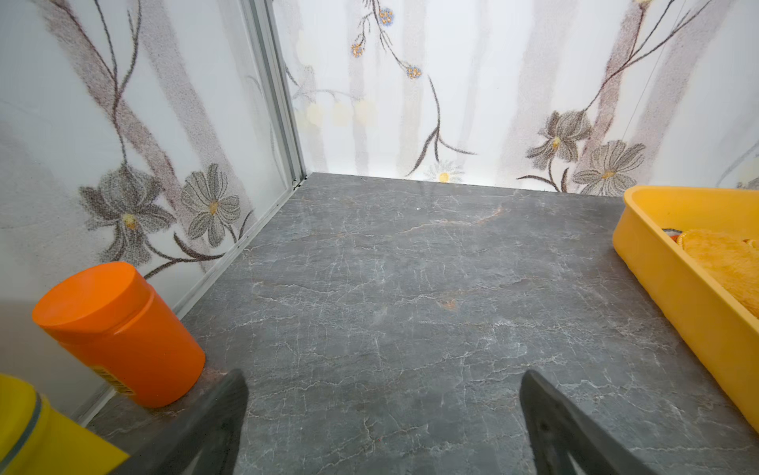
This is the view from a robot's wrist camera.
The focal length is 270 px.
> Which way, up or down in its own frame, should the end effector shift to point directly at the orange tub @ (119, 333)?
Down
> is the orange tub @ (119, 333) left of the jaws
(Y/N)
Y
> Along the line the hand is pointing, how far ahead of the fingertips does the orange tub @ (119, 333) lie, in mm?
Approximately 65 mm
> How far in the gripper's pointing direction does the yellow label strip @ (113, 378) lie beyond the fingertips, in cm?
Approximately 6.1 cm
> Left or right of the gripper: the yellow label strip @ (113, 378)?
Left
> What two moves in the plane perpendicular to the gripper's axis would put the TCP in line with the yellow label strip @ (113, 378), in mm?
192 mm left / 80 mm down
